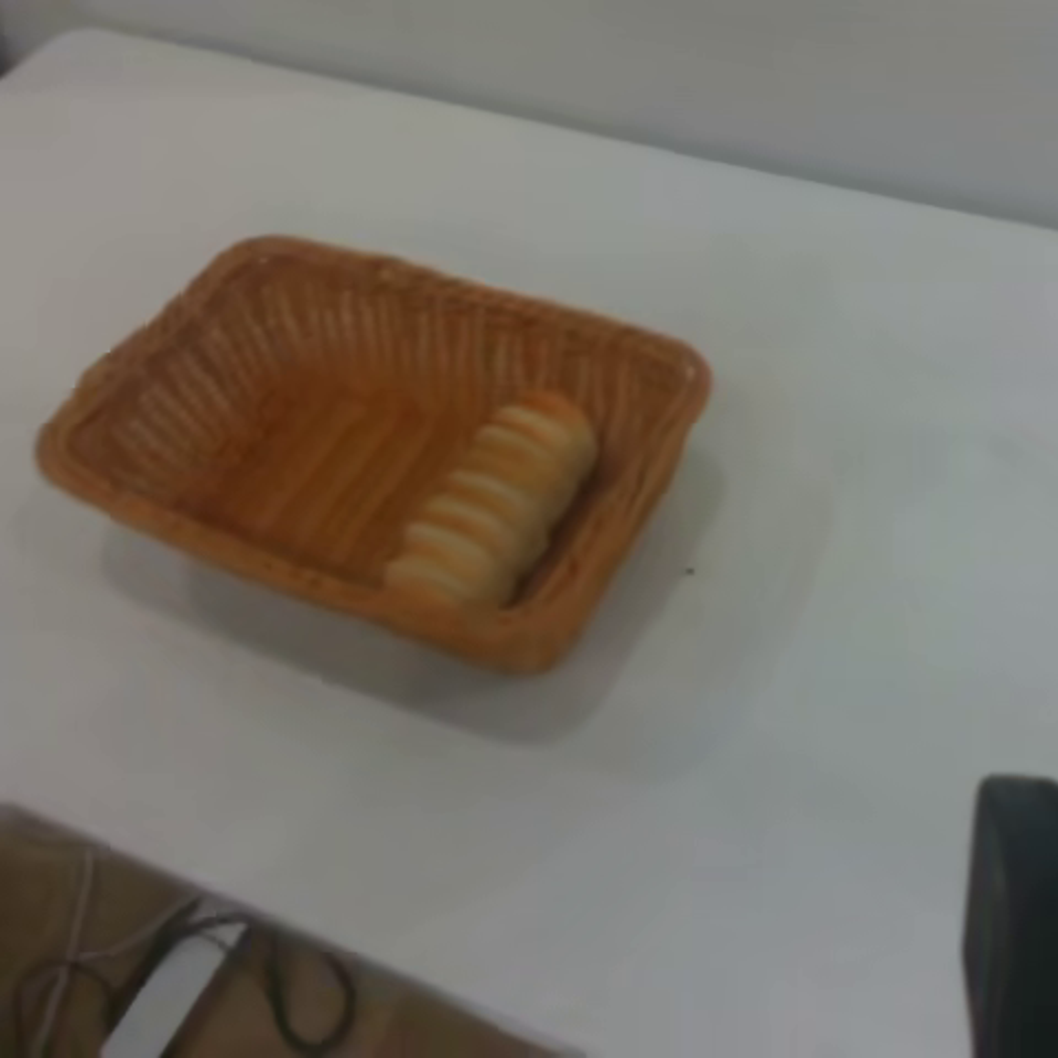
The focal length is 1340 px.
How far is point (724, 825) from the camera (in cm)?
60.6
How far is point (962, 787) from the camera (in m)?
0.608
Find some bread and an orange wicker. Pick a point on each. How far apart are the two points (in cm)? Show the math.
Bread: pixel (470, 541), depth ≈ 63.4 cm
Orange wicker: pixel (270, 428), depth ≈ 77.0 cm
Gap in the image plane ≈ 14.8 cm
Depth gap = 77.0 - 63.4 = 13.6 cm
Total distance = √(gap in the image plane² + depth gap²) = √(14.8² + 13.6²) = 20.1 cm
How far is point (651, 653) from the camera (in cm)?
66.7
